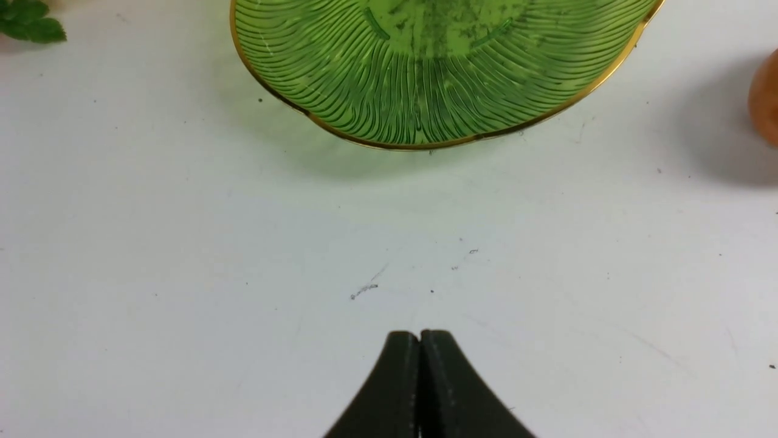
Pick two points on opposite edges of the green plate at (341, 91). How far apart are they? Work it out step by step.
Actual size ≈ 18.3 cm
Edges: (251, 74), (611, 74)
Apparent size = 611 - 251 = 360 px
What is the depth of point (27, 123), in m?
0.383
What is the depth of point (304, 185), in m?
0.328
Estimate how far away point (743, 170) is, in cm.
27.7
